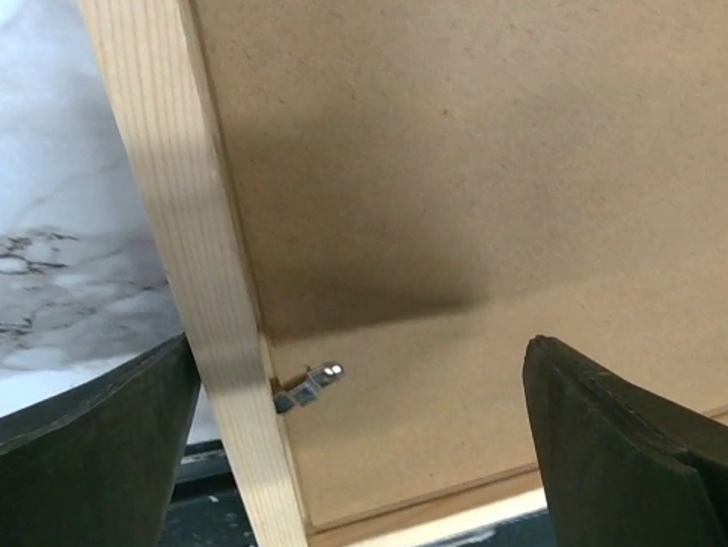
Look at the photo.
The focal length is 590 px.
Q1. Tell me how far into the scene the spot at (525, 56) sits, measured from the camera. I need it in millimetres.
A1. 132 mm.

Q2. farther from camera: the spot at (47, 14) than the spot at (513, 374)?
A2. No.

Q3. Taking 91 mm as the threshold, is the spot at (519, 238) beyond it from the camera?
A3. Yes.

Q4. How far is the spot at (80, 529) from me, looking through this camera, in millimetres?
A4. 91 mm.

